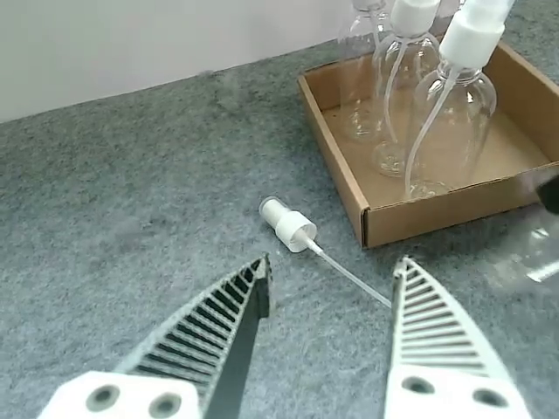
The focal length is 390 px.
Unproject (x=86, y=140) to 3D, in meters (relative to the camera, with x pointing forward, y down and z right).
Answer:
(0.384, -0.067, -0.187)

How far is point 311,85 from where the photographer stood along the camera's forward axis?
0.323 metres

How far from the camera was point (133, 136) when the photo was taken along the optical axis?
37.6cm

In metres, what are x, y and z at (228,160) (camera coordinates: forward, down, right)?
(0.331, -0.042, -0.043)

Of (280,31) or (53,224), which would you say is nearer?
(53,224)

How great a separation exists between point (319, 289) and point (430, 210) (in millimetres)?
81

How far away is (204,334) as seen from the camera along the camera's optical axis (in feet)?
0.319

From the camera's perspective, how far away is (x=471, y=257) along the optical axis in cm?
23.7

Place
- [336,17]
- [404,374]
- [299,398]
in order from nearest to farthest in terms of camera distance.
1. [404,374]
2. [299,398]
3. [336,17]

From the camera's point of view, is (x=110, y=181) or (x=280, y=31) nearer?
(x=110, y=181)

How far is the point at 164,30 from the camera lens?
391 mm

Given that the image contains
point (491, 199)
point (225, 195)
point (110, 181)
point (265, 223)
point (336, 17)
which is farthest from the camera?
point (336, 17)

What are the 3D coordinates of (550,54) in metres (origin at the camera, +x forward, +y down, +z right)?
(0.344, -0.136, 0.238)

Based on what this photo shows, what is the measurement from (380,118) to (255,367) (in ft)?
0.623

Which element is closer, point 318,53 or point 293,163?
point 293,163

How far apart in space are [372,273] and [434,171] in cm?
7.6

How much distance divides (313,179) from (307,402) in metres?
0.157

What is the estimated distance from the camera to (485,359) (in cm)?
8.3

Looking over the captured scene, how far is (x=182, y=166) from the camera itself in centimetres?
33.6

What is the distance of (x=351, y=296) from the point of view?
0.235 meters

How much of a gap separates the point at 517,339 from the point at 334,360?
0.312 feet

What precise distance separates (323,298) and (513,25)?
0.338 meters

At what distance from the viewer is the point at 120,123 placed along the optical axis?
1.289ft
